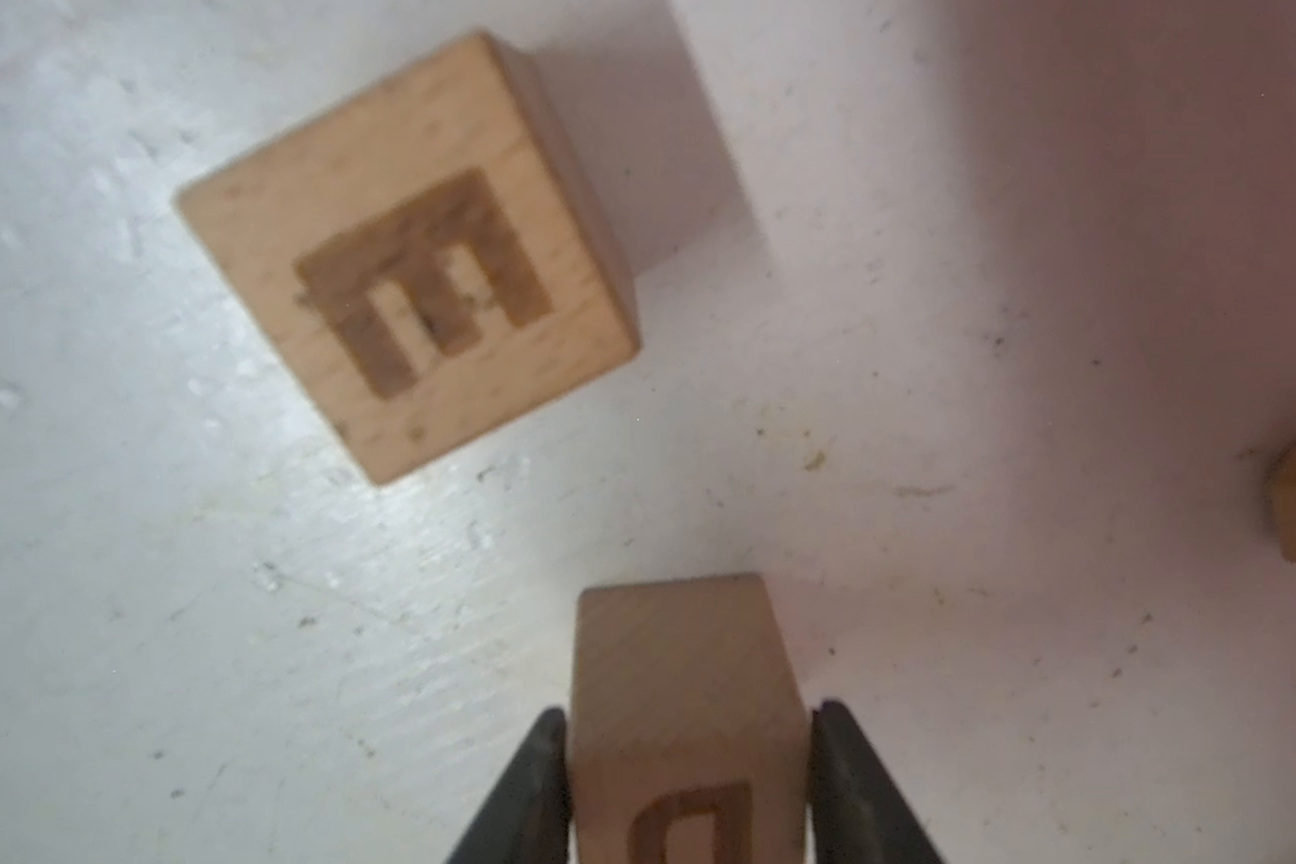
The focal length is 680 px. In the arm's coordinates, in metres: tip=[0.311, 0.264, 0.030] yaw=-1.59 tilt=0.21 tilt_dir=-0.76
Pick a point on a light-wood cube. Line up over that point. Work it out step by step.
Light-wood cube: at (406, 239)
Going straight down, the gripper lands at: (708, 743)
Gap right in the picture: about -0.028 m
Gap up in the picture: about 0.068 m
Picture right, in the arm's axes = (cos(yaw), sin(yaw)) = (cos(-1.59), sin(-1.59)) = (-0.019, -1.000)
Picture up, in the arm's axes = (-sin(yaw), cos(yaw)) = (1.000, -0.019)
Move = gap right * picture right + gap up * picture up = -0.028 * (-0.019, -1.000) + 0.068 * (1.000, -0.019) = (0.069, 0.027) m
New position = tip + move = (0.311, 0.264) + (0.069, 0.027) = (0.380, 0.291) m
Length of the move = sqrt(0.069^2 + 0.027^2) = 0.074 m
Lined up before moving (within 0.02 m)? 0.074 >= 0.02, so no
